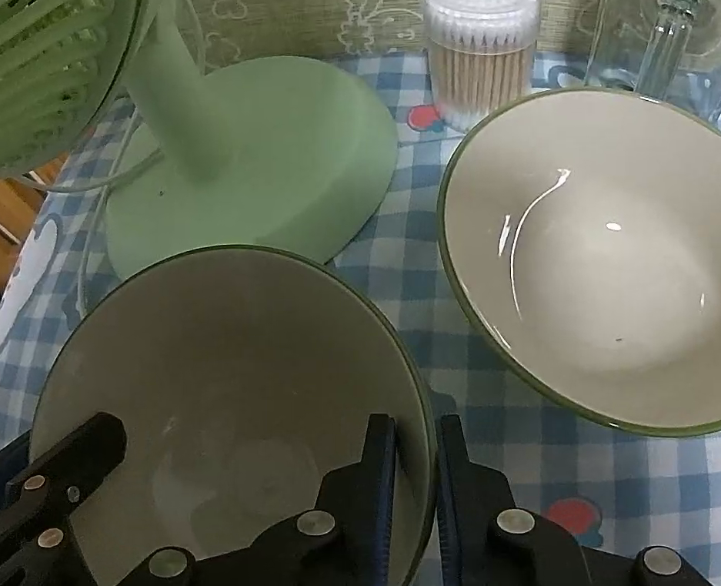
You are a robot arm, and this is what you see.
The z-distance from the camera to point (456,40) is 19 centimeters.
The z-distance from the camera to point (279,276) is 13 centimeters.
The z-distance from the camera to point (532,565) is 6 centimeters.
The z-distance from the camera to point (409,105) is 25 centimeters.
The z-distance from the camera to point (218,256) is 14 centimeters.
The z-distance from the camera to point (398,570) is 9 centimeters.
